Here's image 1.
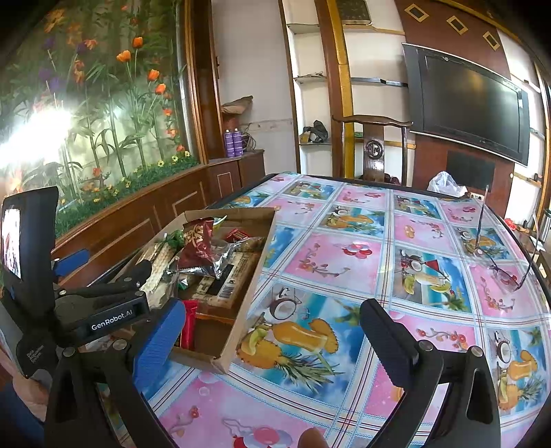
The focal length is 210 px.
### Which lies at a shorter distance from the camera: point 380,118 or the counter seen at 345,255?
the counter seen at 345,255

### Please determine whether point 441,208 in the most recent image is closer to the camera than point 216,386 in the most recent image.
no

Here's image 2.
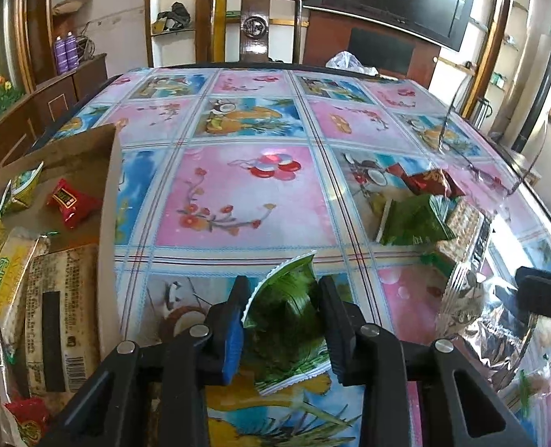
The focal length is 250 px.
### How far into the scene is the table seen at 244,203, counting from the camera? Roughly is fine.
~189 mm

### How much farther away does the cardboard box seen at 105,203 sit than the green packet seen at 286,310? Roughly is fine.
~34 mm

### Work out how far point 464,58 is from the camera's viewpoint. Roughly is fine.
~1280 mm

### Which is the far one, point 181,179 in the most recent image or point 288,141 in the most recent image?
point 288,141 in the most recent image

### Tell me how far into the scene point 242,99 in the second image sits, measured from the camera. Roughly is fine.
~329 mm

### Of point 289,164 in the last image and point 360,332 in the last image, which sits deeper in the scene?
point 289,164 in the last image

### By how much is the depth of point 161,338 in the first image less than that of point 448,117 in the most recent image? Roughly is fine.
279 mm

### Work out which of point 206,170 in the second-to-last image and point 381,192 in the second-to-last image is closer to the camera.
point 381,192 in the second-to-last image

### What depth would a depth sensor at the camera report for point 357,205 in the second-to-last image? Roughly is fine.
~467 mm

